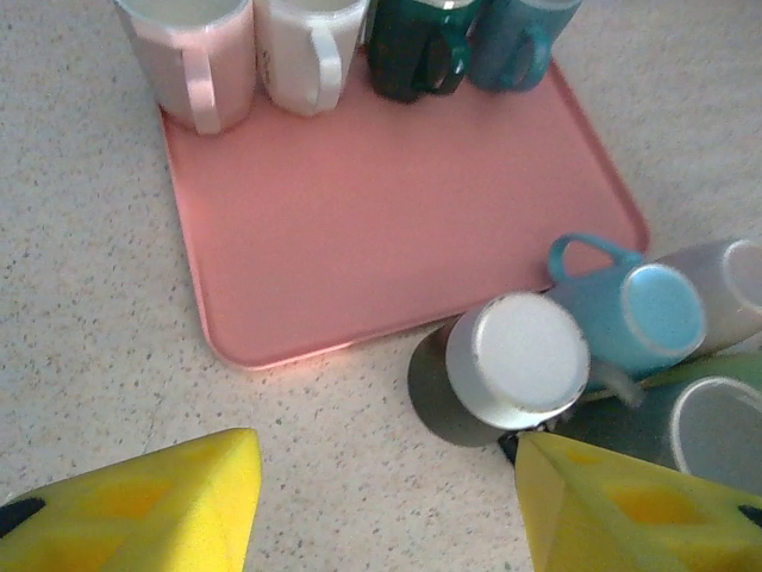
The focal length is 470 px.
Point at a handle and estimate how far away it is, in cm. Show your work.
Location: (197, 66)
Edges: (193, 48), (209, 133)
Apparent size = sqrt((209 - 193)^2 + (133 - 48)^2) = 86 px
Physical size ≈ 5.5 cm
Distance = focal length * physical size / apparent size = 470 * 5.5 / 86 = 30.1 cm
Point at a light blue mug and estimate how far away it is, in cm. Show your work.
Location: (636, 309)
Edges: (595, 357), (643, 261)
Apparent size = sqrt((643 - 595)^2 + (357 - 261)^2) = 107 px
Physical size ≈ 6.4 cm
Distance = focal length * physical size / apparent size = 470 * 6.4 / 107 = 28.1 cm
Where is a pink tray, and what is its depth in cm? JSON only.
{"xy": [374, 217], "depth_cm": 37.2}
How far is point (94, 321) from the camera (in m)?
0.31
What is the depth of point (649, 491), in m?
0.07
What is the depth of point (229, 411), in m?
0.30
